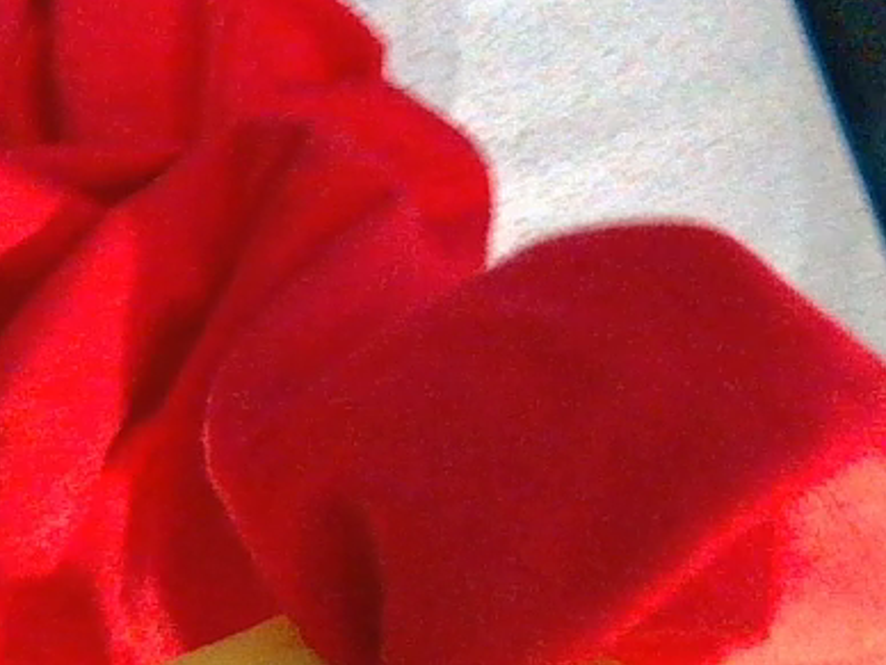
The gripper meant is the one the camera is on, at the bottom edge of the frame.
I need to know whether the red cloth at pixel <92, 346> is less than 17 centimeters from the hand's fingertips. yes
